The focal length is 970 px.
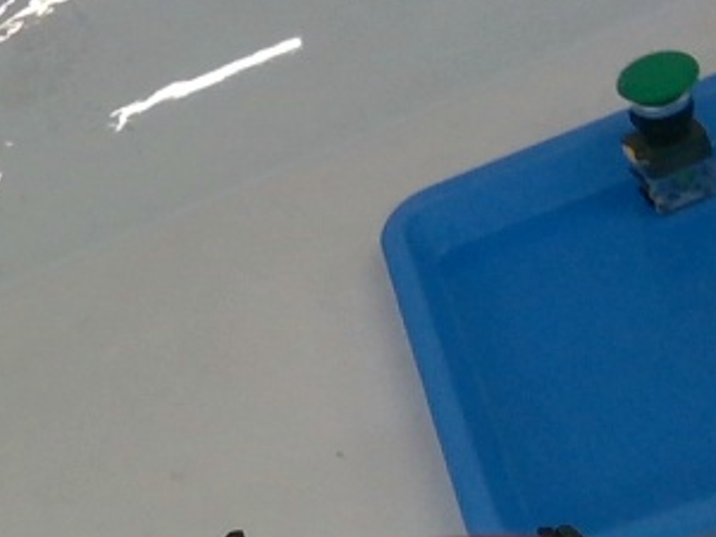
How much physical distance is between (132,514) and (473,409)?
0.19 meters

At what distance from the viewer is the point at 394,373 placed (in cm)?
49.4

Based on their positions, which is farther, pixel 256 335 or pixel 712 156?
pixel 256 335

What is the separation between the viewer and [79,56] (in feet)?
2.21

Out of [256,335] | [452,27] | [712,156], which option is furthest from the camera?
[452,27]

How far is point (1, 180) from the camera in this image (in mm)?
696

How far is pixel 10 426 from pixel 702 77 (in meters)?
0.45

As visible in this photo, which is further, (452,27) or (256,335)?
(452,27)

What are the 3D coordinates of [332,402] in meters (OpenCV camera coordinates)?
(-0.013, 0.070, 0.495)

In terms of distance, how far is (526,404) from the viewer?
1.462 ft

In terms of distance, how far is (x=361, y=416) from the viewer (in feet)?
1.58

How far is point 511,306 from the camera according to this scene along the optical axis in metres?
0.50

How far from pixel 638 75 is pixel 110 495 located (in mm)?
346

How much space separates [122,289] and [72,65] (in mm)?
163

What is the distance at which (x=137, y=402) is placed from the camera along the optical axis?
55.7cm

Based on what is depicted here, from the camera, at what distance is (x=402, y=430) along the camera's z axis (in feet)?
1.52

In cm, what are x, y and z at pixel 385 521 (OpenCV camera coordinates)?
(1.2, 11.4, 42.6)

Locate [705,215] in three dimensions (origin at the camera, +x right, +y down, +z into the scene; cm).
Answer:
(17.6, -2.6, 49.8)

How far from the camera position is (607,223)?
518 millimetres

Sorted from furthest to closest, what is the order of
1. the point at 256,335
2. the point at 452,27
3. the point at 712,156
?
the point at 452,27, the point at 256,335, the point at 712,156

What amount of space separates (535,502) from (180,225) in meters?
0.37

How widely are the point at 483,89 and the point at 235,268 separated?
211 millimetres
